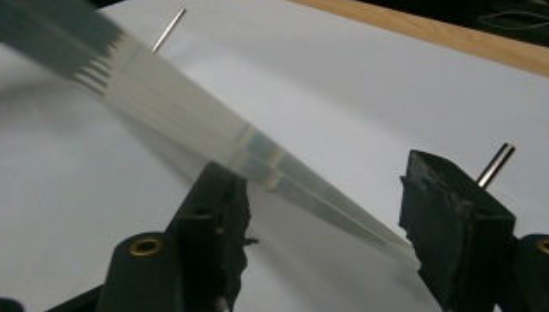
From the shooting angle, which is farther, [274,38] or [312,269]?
[274,38]

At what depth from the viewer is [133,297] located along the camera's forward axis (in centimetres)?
5.8

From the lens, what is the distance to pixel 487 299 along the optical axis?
0.249ft

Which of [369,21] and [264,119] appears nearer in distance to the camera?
[264,119]

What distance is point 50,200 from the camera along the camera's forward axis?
9.98 inches

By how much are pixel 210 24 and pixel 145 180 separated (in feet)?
0.84

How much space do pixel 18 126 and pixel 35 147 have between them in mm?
45

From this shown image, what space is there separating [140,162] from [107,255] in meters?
0.08

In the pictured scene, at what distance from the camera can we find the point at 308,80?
326mm

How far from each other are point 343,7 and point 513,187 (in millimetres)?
359

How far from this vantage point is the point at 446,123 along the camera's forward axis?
259mm

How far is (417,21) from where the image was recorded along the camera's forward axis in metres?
0.44

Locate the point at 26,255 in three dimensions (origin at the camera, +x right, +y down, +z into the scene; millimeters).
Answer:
(-145, 59, 221)

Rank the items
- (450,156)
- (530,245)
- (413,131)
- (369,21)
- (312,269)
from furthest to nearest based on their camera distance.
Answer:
(369,21), (413,131), (450,156), (312,269), (530,245)

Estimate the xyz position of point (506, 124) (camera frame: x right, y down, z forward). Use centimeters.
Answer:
(15.9, -2.1, 25.0)

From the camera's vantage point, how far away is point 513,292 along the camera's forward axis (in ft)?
0.22

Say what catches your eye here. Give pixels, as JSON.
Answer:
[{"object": "panel", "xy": [269, 161]}, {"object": "pin", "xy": [494, 166]}]

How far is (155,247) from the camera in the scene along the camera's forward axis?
2.77 inches
